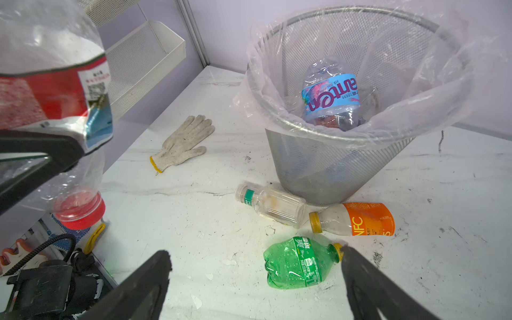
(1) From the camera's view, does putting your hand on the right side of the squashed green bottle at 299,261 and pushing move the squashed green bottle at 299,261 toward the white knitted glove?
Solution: yes
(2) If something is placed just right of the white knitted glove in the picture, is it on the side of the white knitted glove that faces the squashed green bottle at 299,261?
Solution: yes
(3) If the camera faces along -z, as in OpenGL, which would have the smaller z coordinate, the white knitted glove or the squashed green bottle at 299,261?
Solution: the white knitted glove
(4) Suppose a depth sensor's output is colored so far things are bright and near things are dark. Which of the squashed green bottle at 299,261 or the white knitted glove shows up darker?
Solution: the squashed green bottle
